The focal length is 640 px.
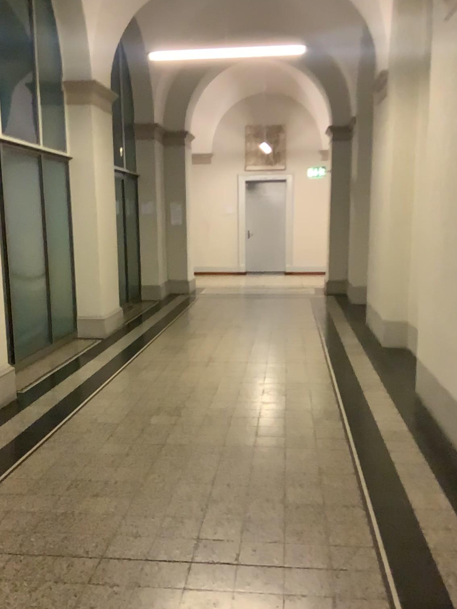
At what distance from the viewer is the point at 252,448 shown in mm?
4038

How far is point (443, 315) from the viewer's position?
424 centimetres

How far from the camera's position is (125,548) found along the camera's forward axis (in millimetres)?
2832

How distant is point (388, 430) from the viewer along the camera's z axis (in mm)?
4301

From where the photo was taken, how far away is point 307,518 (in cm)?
310

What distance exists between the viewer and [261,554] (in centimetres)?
277

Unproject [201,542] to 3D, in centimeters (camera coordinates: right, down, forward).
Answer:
(-12, 108, 288)

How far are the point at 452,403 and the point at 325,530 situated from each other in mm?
1578

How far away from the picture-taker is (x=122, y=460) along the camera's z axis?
386 cm

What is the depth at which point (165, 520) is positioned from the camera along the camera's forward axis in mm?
3086

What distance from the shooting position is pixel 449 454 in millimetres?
3879

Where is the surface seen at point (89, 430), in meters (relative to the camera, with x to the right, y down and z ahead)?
(-0.96, 0.87, 4.40)

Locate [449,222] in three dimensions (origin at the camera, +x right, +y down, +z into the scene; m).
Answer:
(1.41, -0.53, 4.15)
